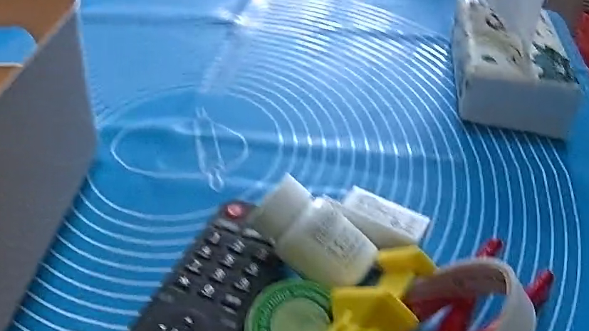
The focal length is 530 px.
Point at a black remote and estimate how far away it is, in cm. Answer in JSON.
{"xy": [231, 263], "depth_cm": 27.5}
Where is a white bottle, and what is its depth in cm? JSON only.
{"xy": [310, 230], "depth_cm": 25.5}
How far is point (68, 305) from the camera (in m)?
0.276
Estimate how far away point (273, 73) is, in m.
0.429
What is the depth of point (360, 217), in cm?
27.5
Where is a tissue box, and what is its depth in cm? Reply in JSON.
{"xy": [535, 96], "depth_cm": 35.5}
